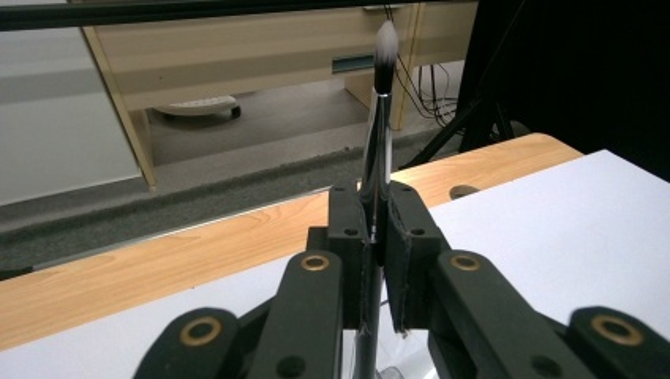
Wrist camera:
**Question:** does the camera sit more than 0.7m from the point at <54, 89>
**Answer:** Yes.

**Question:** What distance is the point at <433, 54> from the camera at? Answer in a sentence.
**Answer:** The camera's distance to the point at <433, 54> comes out to 1.59m.

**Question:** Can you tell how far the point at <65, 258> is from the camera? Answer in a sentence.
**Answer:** The picture puts the point at <65, 258> at a depth of 1.09m.

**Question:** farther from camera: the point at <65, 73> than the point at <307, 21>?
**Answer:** No.

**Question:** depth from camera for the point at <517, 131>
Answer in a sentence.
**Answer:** From the viewpoint of this photo, the point at <517, 131> is 1.51m away.

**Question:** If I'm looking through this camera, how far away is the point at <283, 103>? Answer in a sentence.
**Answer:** The range from the camera to the point at <283, 103> is 1.94m.

